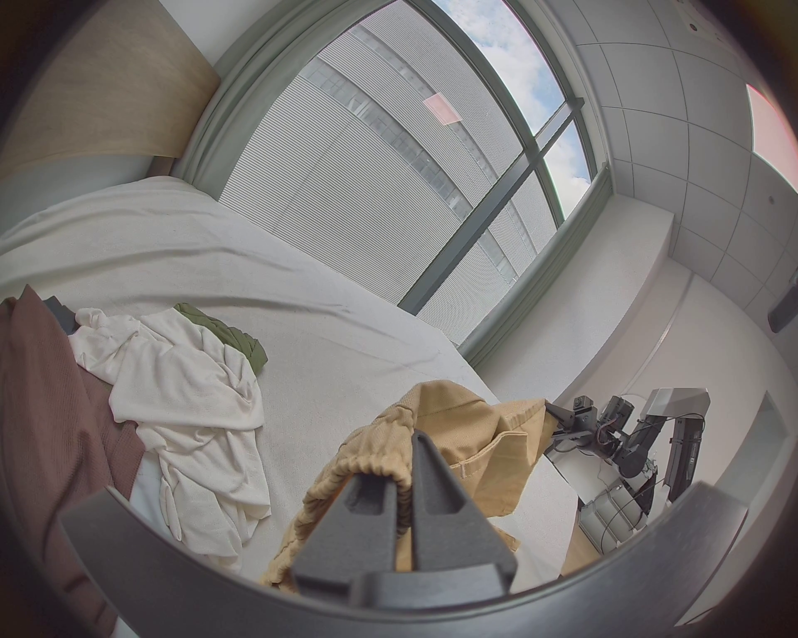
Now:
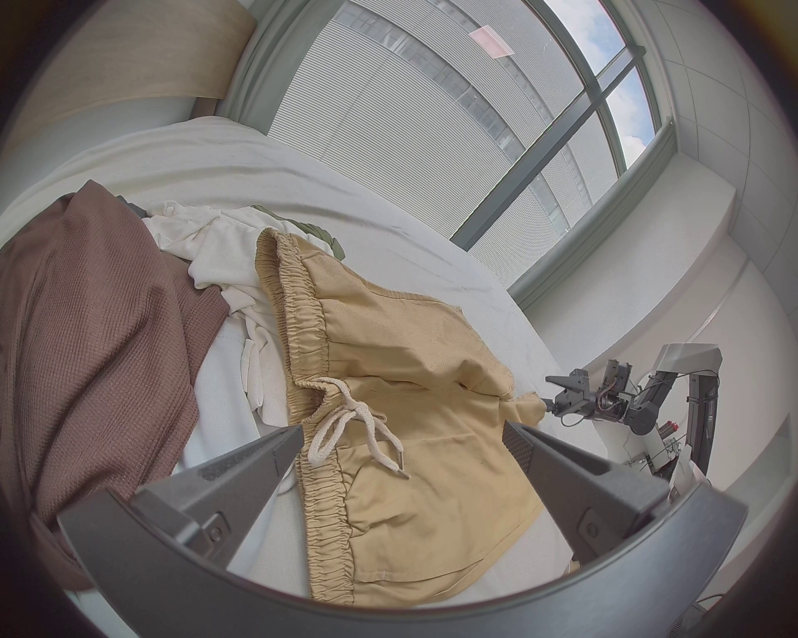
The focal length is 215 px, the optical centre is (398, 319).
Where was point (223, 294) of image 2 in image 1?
[138, 432]
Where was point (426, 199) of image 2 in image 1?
[373, 268]
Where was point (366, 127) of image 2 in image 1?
[315, 198]
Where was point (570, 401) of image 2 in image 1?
moved
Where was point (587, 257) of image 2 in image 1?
[533, 307]
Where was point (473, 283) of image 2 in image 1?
[417, 355]
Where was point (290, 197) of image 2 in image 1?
[221, 286]
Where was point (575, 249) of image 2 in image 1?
[520, 302]
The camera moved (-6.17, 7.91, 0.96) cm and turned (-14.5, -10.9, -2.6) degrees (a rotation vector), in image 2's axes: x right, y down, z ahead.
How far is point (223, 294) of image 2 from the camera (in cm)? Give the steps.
Match in image 1: (138, 432)
Lens distortion: too large to triangulate
Depth ≈ 15.2 cm
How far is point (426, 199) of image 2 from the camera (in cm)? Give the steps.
Match in image 1: (373, 268)
Lens distortion: too large to triangulate
Depth ≈ 121.2 cm
